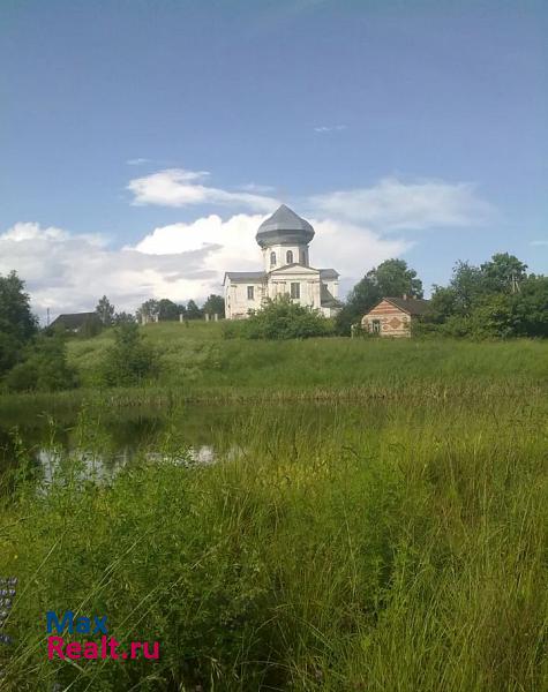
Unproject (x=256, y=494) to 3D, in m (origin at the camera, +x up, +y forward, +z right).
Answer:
(-0.93, 4.18, -0.11)

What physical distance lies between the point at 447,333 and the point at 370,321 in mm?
6865

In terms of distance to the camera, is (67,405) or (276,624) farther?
(67,405)

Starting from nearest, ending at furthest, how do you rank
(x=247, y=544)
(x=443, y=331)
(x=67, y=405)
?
1. (x=247, y=544)
2. (x=67, y=405)
3. (x=443, y=331)

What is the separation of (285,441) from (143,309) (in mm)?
63288

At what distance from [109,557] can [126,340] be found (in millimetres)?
31131

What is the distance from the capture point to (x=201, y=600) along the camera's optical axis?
221 cm

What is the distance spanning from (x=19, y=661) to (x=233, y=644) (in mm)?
698

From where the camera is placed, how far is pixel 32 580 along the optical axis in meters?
2.26

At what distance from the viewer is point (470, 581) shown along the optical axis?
258 centimetres

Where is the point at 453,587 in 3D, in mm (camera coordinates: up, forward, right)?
(-963, 2645, 717)

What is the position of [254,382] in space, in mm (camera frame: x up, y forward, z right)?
(-1611, 29422, -870)

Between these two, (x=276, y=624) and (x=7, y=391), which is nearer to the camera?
(x=276, y=624)

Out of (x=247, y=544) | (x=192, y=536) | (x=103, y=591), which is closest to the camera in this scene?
(x=103, y=591)

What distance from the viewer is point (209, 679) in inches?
88.9

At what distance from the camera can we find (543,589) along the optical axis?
2.69 m

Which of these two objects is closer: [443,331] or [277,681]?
[277,681]

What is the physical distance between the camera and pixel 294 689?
7.59 ft

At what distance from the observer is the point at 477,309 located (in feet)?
125

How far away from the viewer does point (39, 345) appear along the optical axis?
97.7ft

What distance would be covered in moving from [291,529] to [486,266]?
1844 inches

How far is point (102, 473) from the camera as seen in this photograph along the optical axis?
13.8ft

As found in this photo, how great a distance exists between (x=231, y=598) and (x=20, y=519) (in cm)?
110
